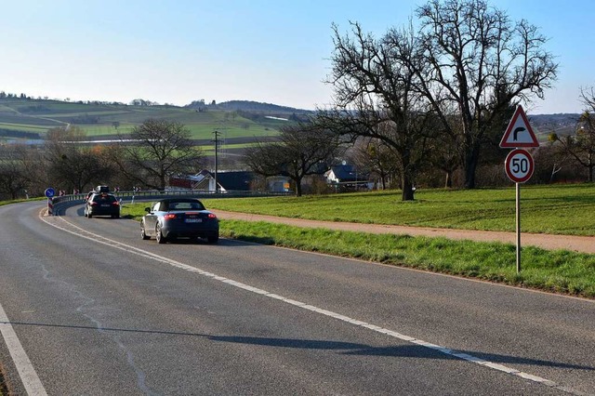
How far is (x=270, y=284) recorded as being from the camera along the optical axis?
11914 mm

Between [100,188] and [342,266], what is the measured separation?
49.2 m

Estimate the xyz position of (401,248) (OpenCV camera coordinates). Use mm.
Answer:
(2653, 1297, 18250)

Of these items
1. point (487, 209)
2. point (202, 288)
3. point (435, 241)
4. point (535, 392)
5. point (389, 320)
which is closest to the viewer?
point (535, 392)

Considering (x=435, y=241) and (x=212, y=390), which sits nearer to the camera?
(x=212, y=390)

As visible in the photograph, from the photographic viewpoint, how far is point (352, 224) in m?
28.4

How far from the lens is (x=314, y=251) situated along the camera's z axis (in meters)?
18.3

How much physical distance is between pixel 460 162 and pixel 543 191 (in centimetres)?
1233

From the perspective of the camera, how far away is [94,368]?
6.63m

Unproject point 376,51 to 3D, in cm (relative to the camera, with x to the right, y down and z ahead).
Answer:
(456, -840, 4094)

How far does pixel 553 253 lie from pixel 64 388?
11.5m

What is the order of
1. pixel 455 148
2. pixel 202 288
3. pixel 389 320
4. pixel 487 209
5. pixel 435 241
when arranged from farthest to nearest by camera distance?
pixel 455 148
pixel 487 209
pixel 435 241
pixel 202 288
pixel 389 320

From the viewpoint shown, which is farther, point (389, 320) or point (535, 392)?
point (389, 320)

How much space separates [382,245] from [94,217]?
27433 millimetres

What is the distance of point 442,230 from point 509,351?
1776 centimetres

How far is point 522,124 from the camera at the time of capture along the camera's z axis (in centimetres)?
1257

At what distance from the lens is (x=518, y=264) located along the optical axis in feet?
42.1

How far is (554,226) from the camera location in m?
23.2

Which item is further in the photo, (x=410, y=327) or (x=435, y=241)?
(x=435, y=241)

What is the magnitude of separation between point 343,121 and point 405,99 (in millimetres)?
4381

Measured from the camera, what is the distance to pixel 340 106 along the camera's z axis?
134 ft

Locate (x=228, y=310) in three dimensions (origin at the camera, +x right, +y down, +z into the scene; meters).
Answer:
(-0.93, 1.50, 9.58)

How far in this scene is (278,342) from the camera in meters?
7.55
